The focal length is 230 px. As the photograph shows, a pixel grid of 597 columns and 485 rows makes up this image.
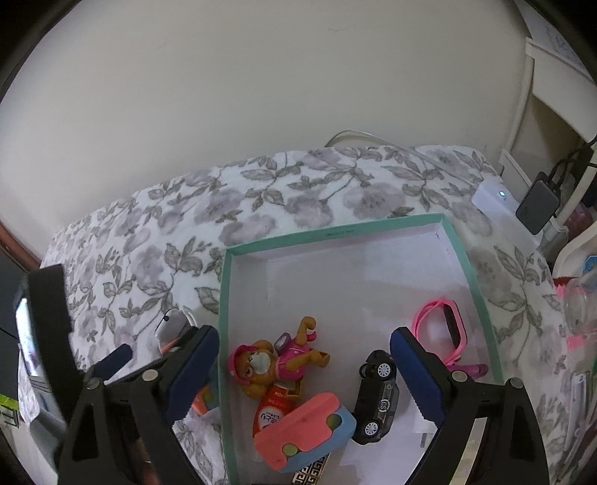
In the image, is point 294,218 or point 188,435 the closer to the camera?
point 188,435

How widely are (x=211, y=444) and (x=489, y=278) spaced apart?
334 mm

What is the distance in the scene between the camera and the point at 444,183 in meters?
0.267

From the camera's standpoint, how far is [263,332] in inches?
8.02

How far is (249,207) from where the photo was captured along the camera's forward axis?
29.1cm

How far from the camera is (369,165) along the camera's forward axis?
0.300 m

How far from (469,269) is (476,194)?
13.6cm

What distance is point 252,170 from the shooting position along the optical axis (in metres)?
0.334

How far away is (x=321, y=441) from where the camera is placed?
4.75 inches

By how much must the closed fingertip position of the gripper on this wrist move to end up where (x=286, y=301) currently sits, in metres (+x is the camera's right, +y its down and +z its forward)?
(-0.017, 0.000, 0.087)

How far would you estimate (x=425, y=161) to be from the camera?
294 millimetres

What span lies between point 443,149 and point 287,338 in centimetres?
38.2

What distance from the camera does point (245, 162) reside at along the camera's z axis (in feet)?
1.143

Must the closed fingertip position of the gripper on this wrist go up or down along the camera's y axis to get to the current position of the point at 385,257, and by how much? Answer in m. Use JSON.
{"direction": "up", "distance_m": 0.042}

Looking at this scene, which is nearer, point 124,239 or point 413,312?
point 413,312

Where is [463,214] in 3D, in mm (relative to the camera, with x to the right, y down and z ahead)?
(205, -61, 236)

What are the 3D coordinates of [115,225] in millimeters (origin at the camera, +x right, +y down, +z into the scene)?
(-381, -77, 349)

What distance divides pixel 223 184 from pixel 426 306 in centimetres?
32.1

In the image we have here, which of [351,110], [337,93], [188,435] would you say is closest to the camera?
[188,435]

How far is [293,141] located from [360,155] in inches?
4.85

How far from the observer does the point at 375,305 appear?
200mm

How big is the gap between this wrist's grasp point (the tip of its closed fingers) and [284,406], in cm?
7.8

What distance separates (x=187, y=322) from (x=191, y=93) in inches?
13.64

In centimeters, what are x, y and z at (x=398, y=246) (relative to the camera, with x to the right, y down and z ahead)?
(10.0, -1.7, 22.4)

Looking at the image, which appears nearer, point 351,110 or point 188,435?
point 188,435

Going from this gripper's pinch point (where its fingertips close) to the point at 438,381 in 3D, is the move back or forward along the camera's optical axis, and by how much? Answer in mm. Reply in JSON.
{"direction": "back", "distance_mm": 64}

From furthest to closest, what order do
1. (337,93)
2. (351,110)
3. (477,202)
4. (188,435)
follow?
(351,110)
(337,93)
(477,202)
(188,435)
